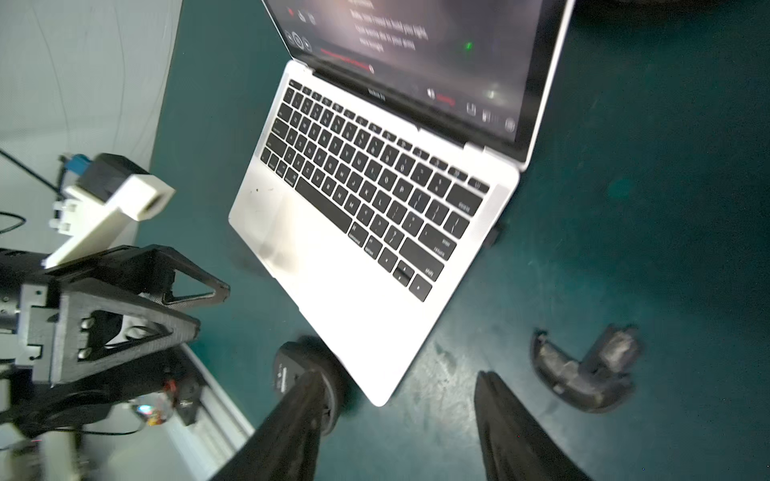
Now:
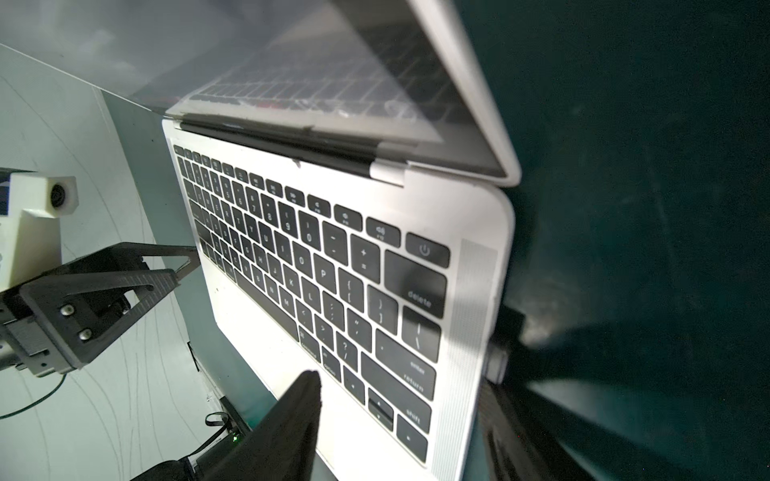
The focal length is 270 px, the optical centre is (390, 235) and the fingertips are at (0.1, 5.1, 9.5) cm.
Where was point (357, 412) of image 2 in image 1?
[383, 277]
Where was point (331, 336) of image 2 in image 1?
[384, 228]
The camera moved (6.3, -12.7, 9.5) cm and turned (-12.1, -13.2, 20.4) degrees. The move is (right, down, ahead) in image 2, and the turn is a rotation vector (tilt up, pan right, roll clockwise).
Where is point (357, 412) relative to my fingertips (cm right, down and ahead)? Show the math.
In image 1: (383, 277)
Lens distortion: small
Without the rotation = (383, 277) rotated by (12.1, 13.2, -20.4) degrees = (450, 210)
Parallax in y = 210 − 412 = -202 px
Pixels from centre = 210 − 235 = -25 px
Depth = (focal length × move down − pixels from centre × move ahead) / parallax = (270 × (-12.7) − (-25) × 9.5) / (-202) = (-3429 − (-237.5)) / (-202) = -3191.5 / (-202) = 15.8 cm
Right of the camera ≈ -1.9 cm
Down from the camera ≈ 9.7 cm
Offset = (right, down, depth) − fingertips = (-1.9, 9.7, 15.8) − (0.1, 5.1, 9.5) = (-2.0, 4.6, 6.3) cm
Between the fingers? no
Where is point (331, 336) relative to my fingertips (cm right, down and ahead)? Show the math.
In image 1: (384, 228)
Lens distortion: small
Without the rotation = (384, 228) rotated by (12.1, 13.2, -20.4) degrees = (434, 161)
Parallax in y = 161 − 336 = -175 px
Pixels from centre = 161 − 235 = -74 px
Depth = (focal length × move down − pixels from centre × move ahead) / parallax = (270 × (-12.7) − (-74) × 9.5) / (-175) = (-3429 − (-703)) / (-175) = -2726 / (-175) = 15.6 cm
Right of the camera ≈ -3.4 cm
Down from the camera ≈ 5.4 cm
Offset = (right, down, depth) − fingertips = (-3.4, 5.4, 15.6) − (0.1, 5.1, 9.5) = (-3.5, 0.3, 6.1) cm
Between the fingers? no
